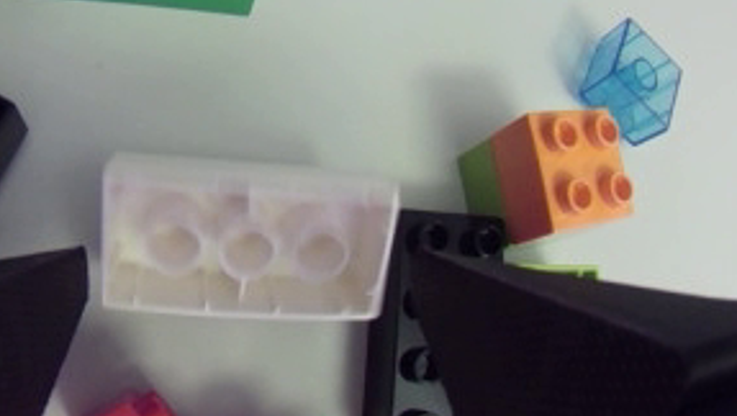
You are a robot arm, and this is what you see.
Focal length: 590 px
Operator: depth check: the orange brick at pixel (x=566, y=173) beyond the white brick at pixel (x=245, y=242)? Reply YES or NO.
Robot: YES
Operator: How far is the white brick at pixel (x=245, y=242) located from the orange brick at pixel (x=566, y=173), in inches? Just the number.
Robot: 3.2
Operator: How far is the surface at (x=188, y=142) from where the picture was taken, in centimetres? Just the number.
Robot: 15.1
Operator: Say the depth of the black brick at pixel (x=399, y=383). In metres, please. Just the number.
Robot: 0.138
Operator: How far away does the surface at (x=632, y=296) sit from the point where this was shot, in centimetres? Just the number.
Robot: 7.5
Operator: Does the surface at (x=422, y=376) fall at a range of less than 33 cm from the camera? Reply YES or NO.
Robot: YES
